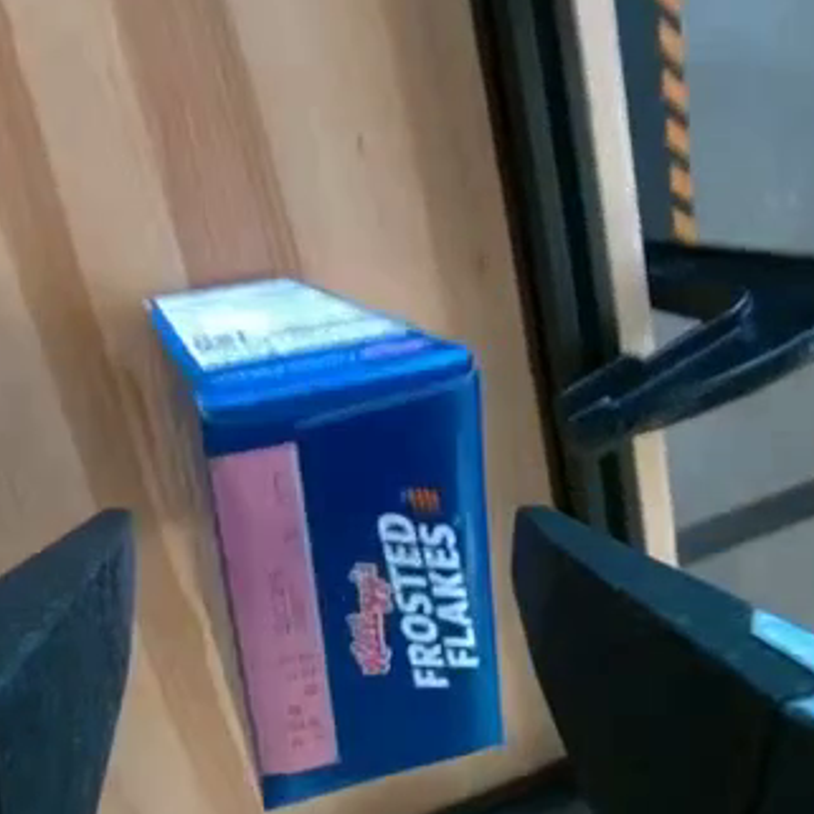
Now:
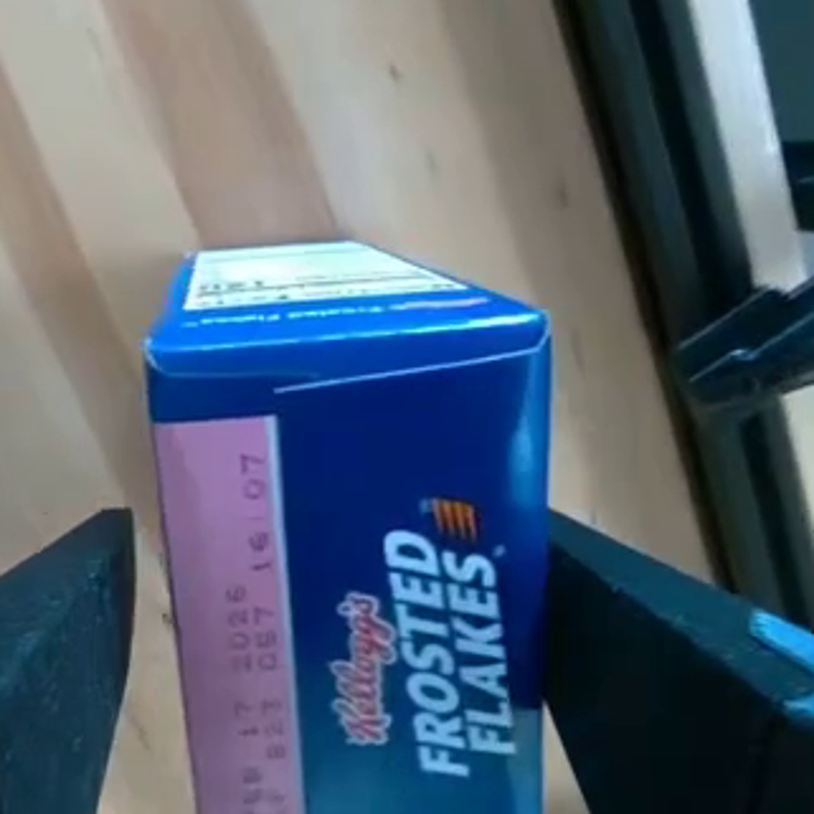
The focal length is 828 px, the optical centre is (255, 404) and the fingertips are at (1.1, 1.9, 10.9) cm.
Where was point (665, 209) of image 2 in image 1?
[560, 285]
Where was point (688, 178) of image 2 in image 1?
[580, 264]
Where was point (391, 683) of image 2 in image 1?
[390, 625]
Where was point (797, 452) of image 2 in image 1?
[639, 479]
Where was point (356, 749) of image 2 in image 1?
[369, 678]
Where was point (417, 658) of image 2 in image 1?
[406, 604]
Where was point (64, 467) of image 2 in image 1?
[37, 451]
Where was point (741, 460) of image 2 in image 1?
[598, 482]
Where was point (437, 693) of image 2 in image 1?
[422, 628]
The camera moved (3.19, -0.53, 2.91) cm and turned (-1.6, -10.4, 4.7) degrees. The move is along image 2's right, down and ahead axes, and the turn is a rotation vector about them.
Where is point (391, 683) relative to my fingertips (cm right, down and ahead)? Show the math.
Same point in image 1: (390, 625)
Lens distortion: small
Without the rotation = (390, 625) rotated by (1.6, 10.4, -4.7) degrees = (567, 592)
Parallax in x = 567 - 391 = 176 px
Pixels from centre = 567 - 255 = 312 px
Depth = (focal length * move right - pixels from centre * move ahead) / parallax = (828 * 3.19 - 312 * 2.91) / 176 = (2641.32 - 907.92) / 176 = 1733.4 / 176 = 9.8 cm
Right of the camera = (x - centre x) * depth / focal length = (391 - 255) * 9.8 / 828 = 1.6 cm
Down from the camera = (y - centre y) * depth / focal length = (683 - 404) * 9.8 / 828 = 3.3 cm
Offset = (right, down, depth) - fingertips = (1.6, 3.3, 9.8) - (1.1, 1.9, 10.9) = (0.5, 1.4, -1.1) cm
Would the fingertips close on that exact spot? maybe
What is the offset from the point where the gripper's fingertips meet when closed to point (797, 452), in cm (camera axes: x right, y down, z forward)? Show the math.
Same point in image 1: (639, 479)
Lens distortion: small
Without the rotation = (639, 479) rotated by (1.6, 10.4, -4.7) degrees = (844, 421)
Parallax in x = 844 - 797 = 47 px
Pixels from centre = 844 - 255 = 589 px
Depth = (focal length * move right - pixels from centre * move ahead) / parallax = (828 * 3.19 - 589 * 2.91) / 47 = (2641.32 - 1713.99) / 47 = 927.33 / 47 = 19.7 cm
Right of the camera = (x - centre x) * depth / focal length = (797 - 255) * 19.7 / 828 = 12.9 cm
Down from the camera = (y - centre y) * depth / focal length = (452 - 404) * 19.7 / 828 = 1.1 cm
Offset = (right, down, depth) - fingertips = (12.9, 1.1, 19.7) - (1.1, 1.9, 10.9) = (11.8, -0.8, 8.8) cm
Would the fingertips close on that exact spot? no
